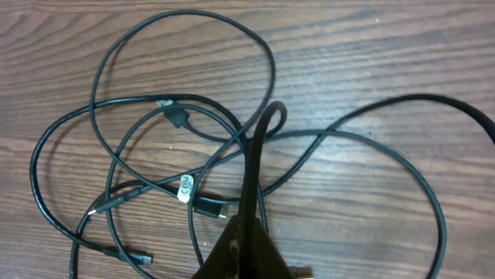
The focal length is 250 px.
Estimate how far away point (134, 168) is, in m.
0.224
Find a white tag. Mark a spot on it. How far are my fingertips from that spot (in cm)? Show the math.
Where the fingertips would meet: pixel (245, 229), depth ≈ 9.5 cm
White tag: pixel (186, 178), depth ≈ 20.8 cm
Forward = object depth - fingertip depth = 20.8 - 9.5 = 11.3 cm
Right of the fingertips ≈ -5.0 cm
Down from the fingertips ≈ -0.2 cm
Straight-line distance = sqrt(forward^2 + right^2 + down^2) = sqrt(11.3^2 + (-5.0)^2 + (-0.2)^2) = 12.4 cm
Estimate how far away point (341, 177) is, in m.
0.204
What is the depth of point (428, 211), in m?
0.195
